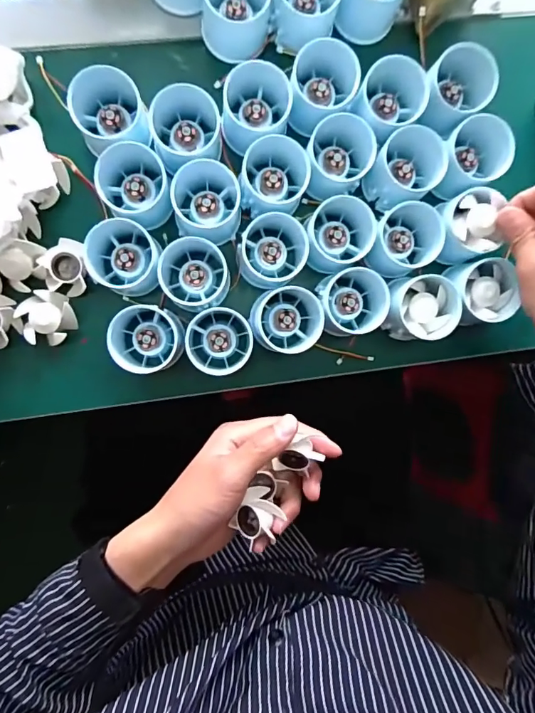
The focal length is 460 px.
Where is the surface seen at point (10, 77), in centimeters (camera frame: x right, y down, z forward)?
(-19.4, -21.1, 34.5)

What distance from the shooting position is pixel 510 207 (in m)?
0.350

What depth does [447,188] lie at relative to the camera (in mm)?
387

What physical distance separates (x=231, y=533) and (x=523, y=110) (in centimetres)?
46.2

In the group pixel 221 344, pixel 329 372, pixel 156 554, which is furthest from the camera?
pixel 329 372

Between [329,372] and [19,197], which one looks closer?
[19,197]

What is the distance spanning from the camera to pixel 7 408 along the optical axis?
15.27 inches

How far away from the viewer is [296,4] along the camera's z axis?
362 millimetres

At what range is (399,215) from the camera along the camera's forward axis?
39.5cm

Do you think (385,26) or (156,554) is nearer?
(156,554)

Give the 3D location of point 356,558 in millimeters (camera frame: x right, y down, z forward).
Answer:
(104, 237, 535)

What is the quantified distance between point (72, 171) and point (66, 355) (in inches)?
6.00

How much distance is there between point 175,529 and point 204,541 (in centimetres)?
3.3

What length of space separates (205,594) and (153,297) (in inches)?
11.74

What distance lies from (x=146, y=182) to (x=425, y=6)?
26.9 centimetres

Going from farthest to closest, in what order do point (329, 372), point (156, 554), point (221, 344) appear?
point (329, 372) → point (221, 344) → point (156, 554)

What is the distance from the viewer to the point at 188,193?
376 mm

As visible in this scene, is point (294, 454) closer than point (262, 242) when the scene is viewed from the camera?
Yes

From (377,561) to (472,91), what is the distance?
0.498 meters

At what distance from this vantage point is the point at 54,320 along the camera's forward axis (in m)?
0.370

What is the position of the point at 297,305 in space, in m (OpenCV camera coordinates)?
(0.025, -0.044, 0.393)

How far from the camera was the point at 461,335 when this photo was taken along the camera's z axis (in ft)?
1.321

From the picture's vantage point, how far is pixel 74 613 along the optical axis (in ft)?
1.102
